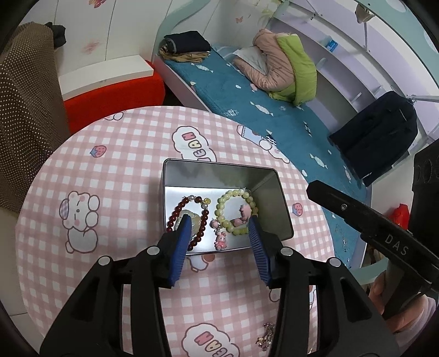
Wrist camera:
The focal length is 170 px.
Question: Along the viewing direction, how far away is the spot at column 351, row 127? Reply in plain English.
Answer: I'd estimate 40.0 inches.

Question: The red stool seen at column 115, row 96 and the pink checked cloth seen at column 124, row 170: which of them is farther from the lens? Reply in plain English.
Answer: The red stool, I'd say.

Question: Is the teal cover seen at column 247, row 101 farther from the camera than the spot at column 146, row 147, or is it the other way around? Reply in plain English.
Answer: The teal cover seen at column 247, row 101 is more distant.

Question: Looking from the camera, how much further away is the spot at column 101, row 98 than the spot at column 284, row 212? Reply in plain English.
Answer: Roughly 20.0 inches farther from the camera.

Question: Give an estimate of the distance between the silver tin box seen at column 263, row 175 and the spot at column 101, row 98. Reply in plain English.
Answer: Close to 38.4 inches.

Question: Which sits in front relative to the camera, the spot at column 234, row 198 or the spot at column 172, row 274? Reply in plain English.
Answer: It's the spot at column 172, row 274.

